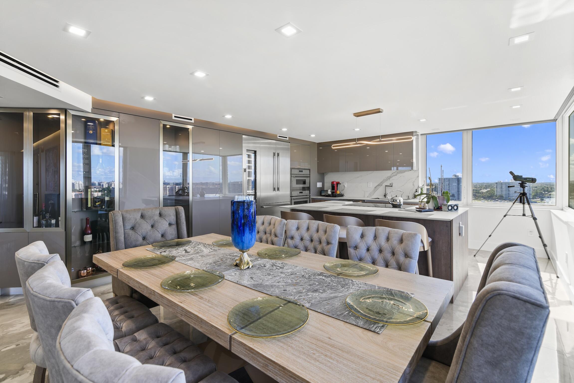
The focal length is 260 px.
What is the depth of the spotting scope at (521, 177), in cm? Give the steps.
Edges: (509, 172), (536, 180)
Real span ≈ 45.1 cm
Span in pixels = √((536 - 509)² + (180 - 172)²) = 28 px
Distance from the camera = focal length × real span / span in pixels = 260 × 45.1 / 28 = 418.8 cm
